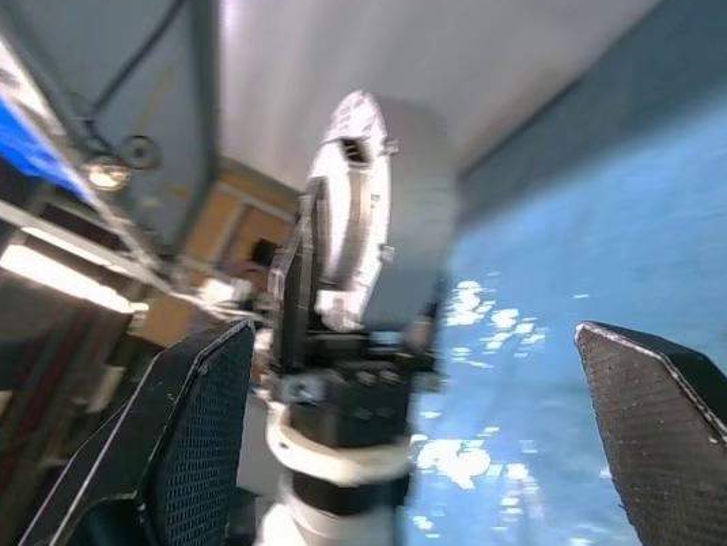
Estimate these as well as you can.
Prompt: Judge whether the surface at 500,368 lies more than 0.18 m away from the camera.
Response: yes

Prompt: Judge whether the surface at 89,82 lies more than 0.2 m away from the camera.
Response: yes

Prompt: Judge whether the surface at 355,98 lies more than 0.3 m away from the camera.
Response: no

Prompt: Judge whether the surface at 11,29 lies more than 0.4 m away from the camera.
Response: no

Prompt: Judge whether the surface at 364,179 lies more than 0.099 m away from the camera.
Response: yes

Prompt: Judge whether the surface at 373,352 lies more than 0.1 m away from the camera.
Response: yes

